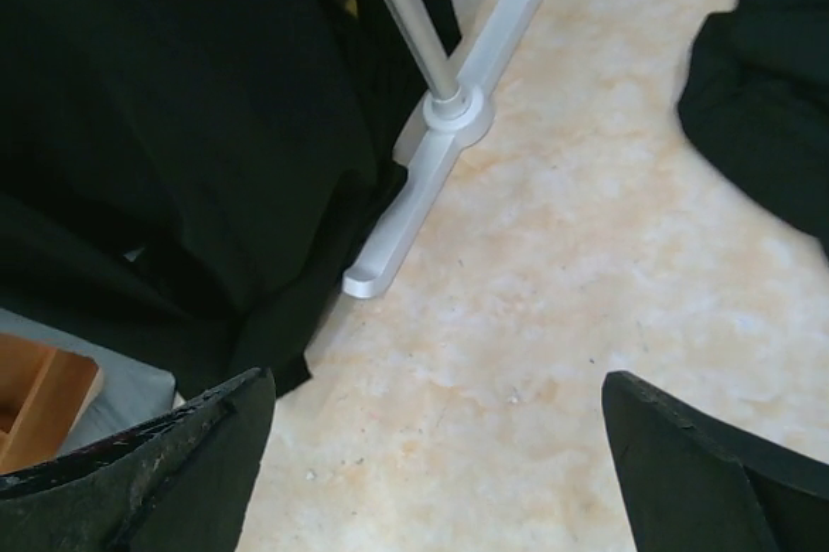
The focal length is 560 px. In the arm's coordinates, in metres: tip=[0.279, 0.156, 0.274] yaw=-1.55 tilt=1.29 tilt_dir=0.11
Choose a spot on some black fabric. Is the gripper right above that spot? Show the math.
Black fabric: pixel (794, 98)
Spot straight below the gripper: (561, 474)
Error right in the picture ~ 0.184 m
Error up in the picture ~ 0.235 m
Picture right, in the arm's axes = (cos(yaw), sin(yaw)) = (cos(-1.55), sin(-1.55)) = (0.021, -1.000)
Picture up, in the arm's axes = (-sin(yaw), cos(yaw)) = (1.000, 0.021)
Move = error right * picture right + error up * picture up = 0.184 * (0.021, -1.000) + 0.235 * (1.000, 0.021) = (0.239, -0.179) m
Goal = tip + move = (0.279, 0.156) + (0.239, -0.179) = (0.518, -0.023) m
Distance to move = sqrt(0.239**2 + (-0.179)**2) = 0.299 m
Lined up (within 0.02 m)? 0.299 >= 0.02, so no
